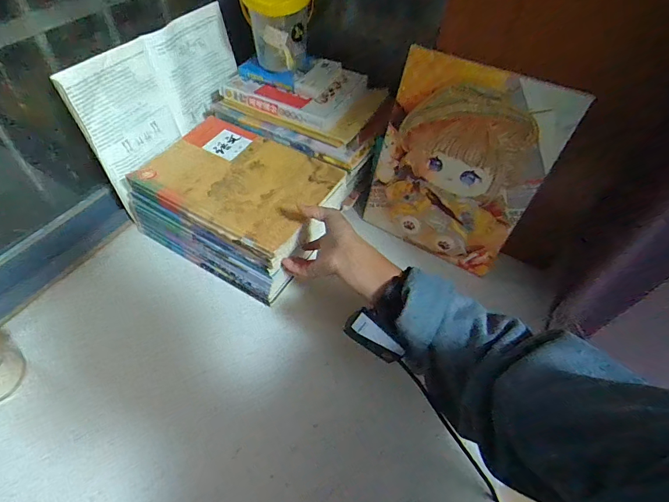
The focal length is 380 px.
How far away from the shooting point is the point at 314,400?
0.517m

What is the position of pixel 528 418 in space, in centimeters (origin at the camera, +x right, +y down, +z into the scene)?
(15.2, 13.3, 31.6)

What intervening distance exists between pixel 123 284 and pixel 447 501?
0.546 metres

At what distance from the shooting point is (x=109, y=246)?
64.9cm

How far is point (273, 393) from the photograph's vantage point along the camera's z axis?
0.519 metres

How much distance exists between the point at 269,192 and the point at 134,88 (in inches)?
11.69

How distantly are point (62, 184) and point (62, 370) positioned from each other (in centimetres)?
33.5

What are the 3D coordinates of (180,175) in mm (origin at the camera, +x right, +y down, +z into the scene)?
(-258, -126, 618)

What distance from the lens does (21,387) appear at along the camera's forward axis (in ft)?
1.615

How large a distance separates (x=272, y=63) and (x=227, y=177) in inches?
10.08

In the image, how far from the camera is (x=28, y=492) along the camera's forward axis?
1.385 ft

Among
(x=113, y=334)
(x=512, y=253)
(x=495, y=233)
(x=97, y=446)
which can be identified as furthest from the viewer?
(x=512, y=253)

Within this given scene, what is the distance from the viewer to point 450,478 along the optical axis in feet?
1.527

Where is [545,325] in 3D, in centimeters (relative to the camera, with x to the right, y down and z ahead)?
(33.0, 11.8, 63.2)

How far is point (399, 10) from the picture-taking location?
773 millimetres

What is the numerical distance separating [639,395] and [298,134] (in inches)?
22.34

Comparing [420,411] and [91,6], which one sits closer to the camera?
[420,411]

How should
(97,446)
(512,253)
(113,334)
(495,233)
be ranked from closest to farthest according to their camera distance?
1. (97,446)
2. (113,334)
3. (495,233)
4. (512,253)

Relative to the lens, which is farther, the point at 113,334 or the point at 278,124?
the point at 278,124

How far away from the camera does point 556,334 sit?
0.391 meters

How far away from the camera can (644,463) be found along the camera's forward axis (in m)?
0.238

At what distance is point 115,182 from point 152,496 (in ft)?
1.573

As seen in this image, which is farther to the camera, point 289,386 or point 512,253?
point 512,253
